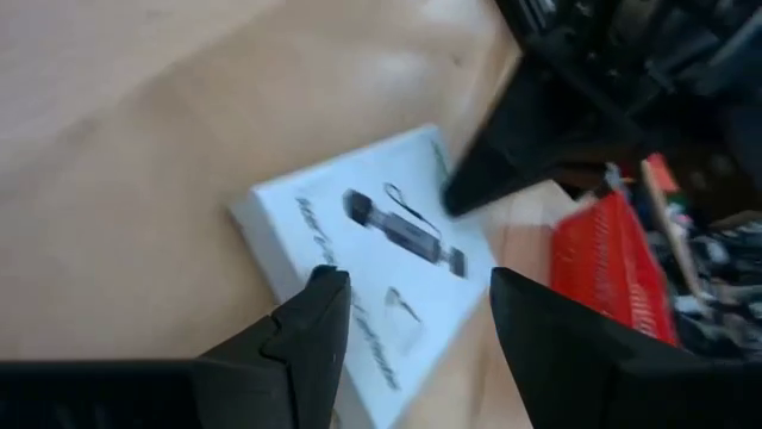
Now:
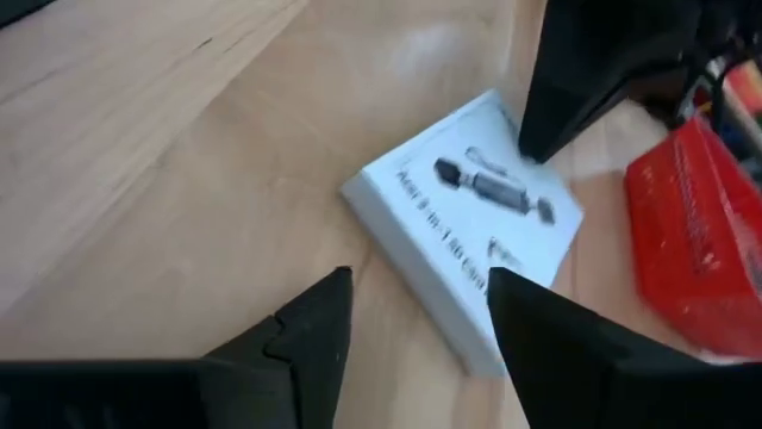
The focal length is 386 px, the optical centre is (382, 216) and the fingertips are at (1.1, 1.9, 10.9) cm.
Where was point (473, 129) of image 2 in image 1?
[397, 163]
